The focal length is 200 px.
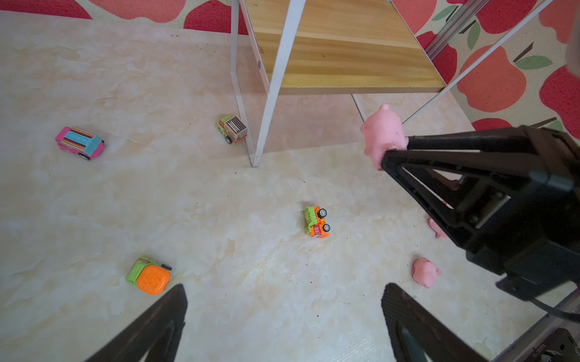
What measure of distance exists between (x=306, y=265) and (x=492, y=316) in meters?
0.366

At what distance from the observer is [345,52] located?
27.2 cm

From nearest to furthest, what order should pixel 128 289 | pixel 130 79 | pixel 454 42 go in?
1. pixel 128 289
2. pixel 130 79
3. pixel 454 42

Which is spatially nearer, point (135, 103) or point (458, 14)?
point (135, 103)

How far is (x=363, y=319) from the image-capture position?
305mm

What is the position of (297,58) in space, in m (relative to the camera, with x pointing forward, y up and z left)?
(0.238, 0.129, -0.014)

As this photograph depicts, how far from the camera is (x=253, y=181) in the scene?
341 millimetres

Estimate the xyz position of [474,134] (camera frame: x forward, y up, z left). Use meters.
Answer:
(0.145, 0.028, -0.136)

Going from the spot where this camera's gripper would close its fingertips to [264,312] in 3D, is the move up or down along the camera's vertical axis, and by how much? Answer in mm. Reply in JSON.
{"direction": "down", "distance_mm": 121}

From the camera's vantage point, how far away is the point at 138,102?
1.105ft

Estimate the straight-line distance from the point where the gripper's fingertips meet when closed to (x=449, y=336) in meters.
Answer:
0.061

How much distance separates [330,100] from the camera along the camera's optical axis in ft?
1.545

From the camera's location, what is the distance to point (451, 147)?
151 mm

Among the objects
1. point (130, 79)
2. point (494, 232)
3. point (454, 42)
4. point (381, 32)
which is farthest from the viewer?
point (454, 42)

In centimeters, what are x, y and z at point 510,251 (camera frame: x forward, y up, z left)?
(12.0, -4.2, -13.3)

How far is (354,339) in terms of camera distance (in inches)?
11.44

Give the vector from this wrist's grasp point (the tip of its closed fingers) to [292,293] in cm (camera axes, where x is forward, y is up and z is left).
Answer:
(19.7, -10.6, -1.1)

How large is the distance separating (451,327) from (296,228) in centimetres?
30.5

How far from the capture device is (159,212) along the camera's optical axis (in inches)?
11.15

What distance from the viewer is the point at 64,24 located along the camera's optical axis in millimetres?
353

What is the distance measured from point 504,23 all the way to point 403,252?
68.4 centimetres

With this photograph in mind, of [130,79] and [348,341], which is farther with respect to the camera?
[130,79]

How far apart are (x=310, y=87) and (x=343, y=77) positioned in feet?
0.175

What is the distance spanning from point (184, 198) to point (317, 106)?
319mm

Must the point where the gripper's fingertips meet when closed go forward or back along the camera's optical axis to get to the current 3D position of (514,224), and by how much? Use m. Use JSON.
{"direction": "forward", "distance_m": 0.024}

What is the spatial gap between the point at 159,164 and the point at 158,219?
0.078 m

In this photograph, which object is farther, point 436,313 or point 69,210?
point 436,313
